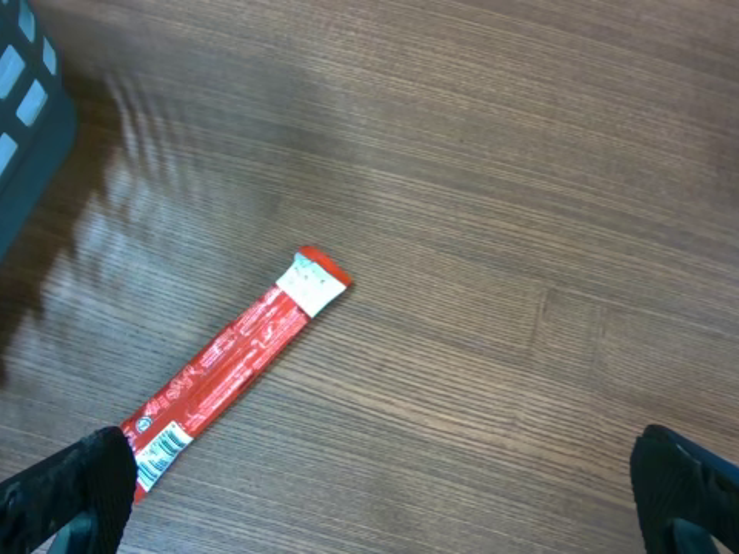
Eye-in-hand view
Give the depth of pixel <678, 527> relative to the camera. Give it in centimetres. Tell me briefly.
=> Roughly 8.0 cm.
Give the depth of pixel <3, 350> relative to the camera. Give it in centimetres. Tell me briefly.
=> Roughly 26.3 cm.
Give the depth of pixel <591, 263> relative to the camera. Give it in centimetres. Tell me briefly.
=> Roughly 29.1 cm.
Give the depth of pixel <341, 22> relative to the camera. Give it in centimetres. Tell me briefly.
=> Roughly 33.3 cm.
